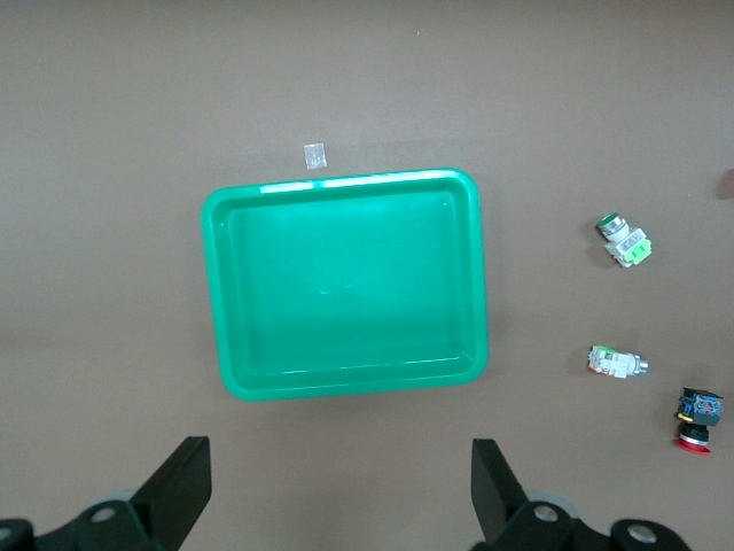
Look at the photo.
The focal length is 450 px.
Question: From where this photo was taken, how far away is the small pale scrap @ x=314, y=154? Tell me briefly.
Answer: It's 54.9 cm away.

Question: Is the spot at x=185, y=451 nearer the camera than the green tray @ x=345, y=288, or is it the reverse? Tell me briefly.
Answer: The spot at x=185, y=451 is in front.

Question: How far is the spot at x=366, y=209 from me, looking through this camera? Tell me briefly.
Answer: Approximately 55.7 cm.

Question: i need the depth for the spot at x=9, y=181
Tell me briefly.
Answer: Around 55.6 cm.

Question: What's the distance from my viewpoint to the spot at x=343, y=282? Tell me briefly.
Answer: 57.1 cm from the camera.

Question: Determine whether the spot at x=39, y=243 is positioned at a distance of less than 30 cm from the camera.
Answer: Nope.

